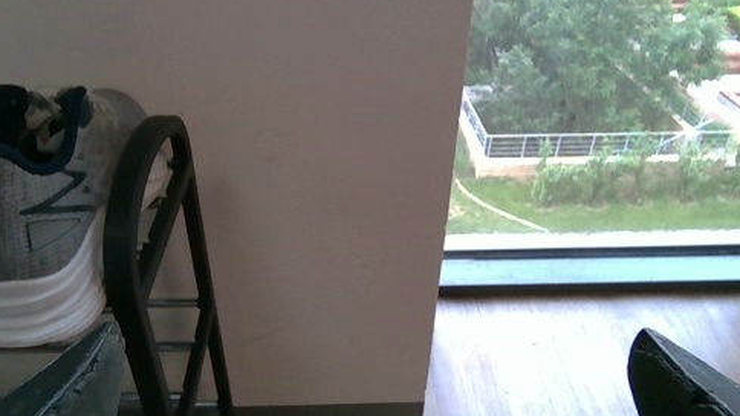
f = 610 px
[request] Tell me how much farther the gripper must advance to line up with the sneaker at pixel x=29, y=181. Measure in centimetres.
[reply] Still 19.0cm.
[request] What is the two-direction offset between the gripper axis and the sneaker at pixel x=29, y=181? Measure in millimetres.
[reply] Move 156mm to the left and 69mm down.
